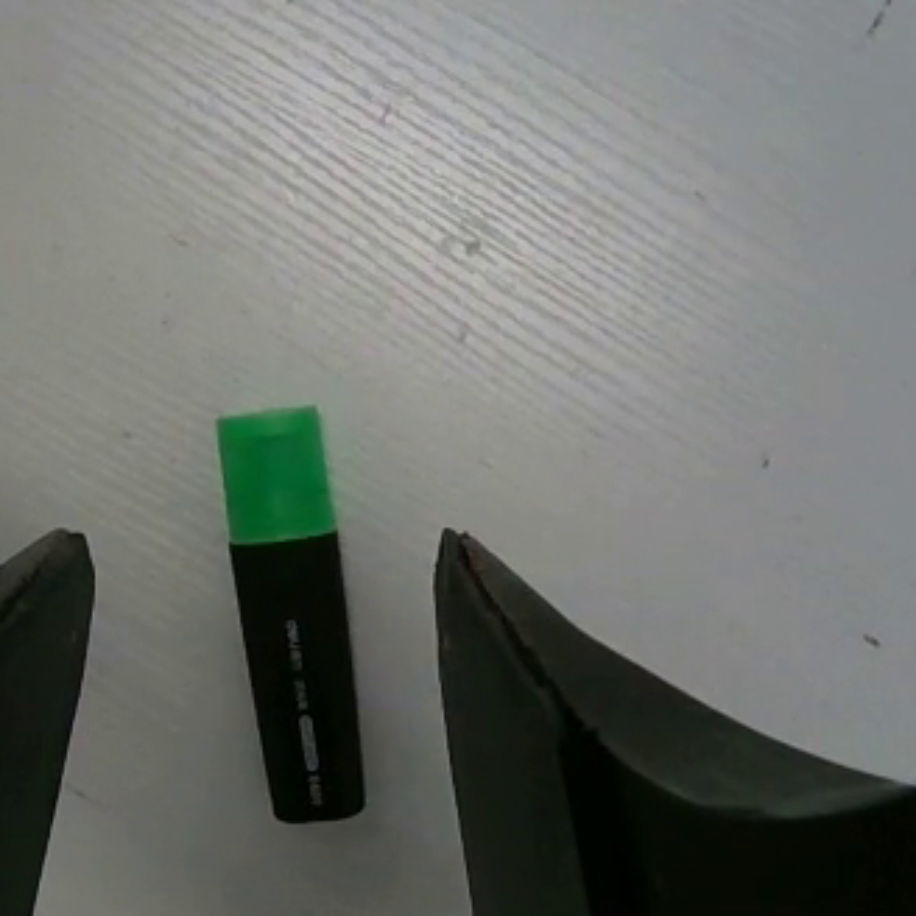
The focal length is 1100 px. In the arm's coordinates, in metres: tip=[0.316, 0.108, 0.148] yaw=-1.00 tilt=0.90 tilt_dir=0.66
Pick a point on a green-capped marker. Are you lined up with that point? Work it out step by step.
Green-capped marker: at (272, 448)
Going straight down, the gripper lands at: (337, 503)
Gap right in the image ≈ -0.016 m
Gap up in the image ≈ 0.014 m
Image right, in the arm's axes = (cos(yaw), sin(yaw)) = (cos(-1.00), sin(-1.00)) = (0.540, -0.841)
Image up, in the arm's axes = (-sin(yaw), cos(yaw)) = (0.841, 0.540)
Move = gap right × image right + gap up × image up = -0.016 × (0.540, -0.841) + 0.014 × (0.841, 0.540) = (0.003, 0.021) m
New position = tip + move = (0.316, 0.108) + (0.003, 0.021) = (0.319, 0.129) m
Length of the move = √(0.003² + 0.021²) = 0.021 m
Lined up (within 0.02 m)? 0.021 ≥ 0.02, so no
